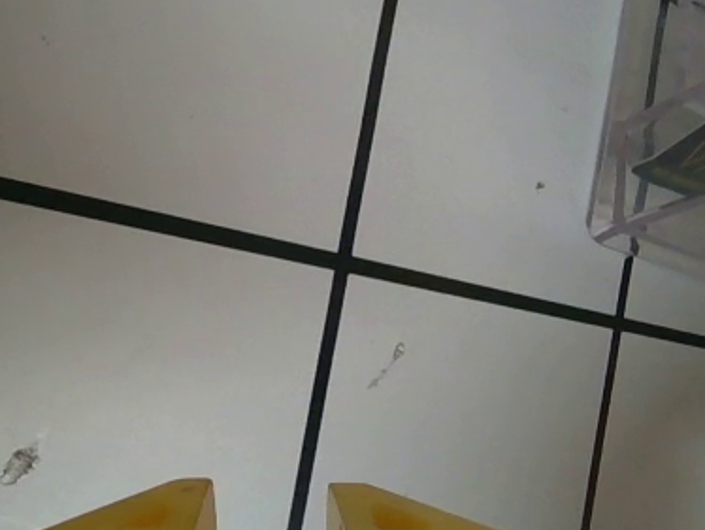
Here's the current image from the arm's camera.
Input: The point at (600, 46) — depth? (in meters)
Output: 0.217 metres
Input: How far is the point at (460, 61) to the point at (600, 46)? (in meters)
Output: 0.053 metres
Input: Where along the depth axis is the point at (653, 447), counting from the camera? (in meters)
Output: 0.242 metres
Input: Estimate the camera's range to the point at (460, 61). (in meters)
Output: 0.187 metres
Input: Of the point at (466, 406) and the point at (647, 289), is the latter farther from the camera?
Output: yep
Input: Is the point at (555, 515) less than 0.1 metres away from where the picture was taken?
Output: nope
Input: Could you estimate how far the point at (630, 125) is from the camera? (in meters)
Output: 0.220 metres
